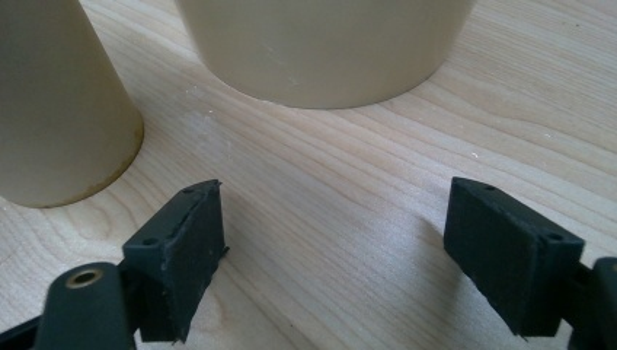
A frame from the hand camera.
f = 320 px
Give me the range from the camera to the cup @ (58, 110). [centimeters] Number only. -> 8.9
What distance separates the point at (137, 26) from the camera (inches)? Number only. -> 6.3
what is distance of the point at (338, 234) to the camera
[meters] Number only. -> 0.107
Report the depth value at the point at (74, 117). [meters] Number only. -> 0.094
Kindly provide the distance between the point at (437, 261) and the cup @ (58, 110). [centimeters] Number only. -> 12.3
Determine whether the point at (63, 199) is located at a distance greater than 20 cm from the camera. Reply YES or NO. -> NO.
